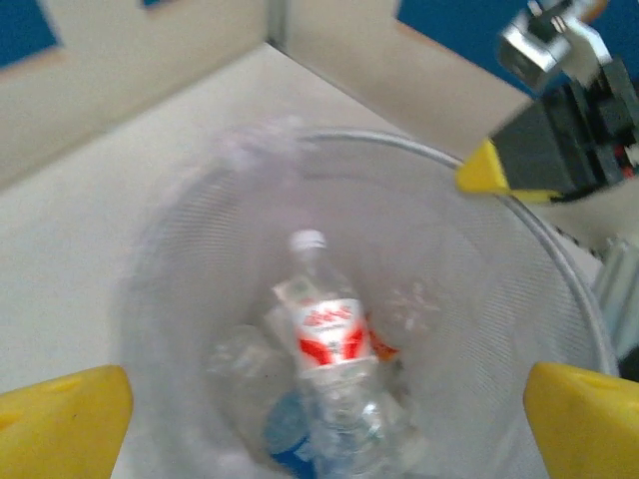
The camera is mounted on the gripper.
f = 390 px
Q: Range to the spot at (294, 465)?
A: ~12.9 inches.
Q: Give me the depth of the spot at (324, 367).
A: ~11.4 inches.
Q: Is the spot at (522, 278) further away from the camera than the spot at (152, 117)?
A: No.
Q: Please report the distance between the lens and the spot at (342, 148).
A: ~11.0 inches.
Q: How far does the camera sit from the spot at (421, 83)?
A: ~26.7 inches.
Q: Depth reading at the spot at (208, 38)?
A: ~26.8 inches.
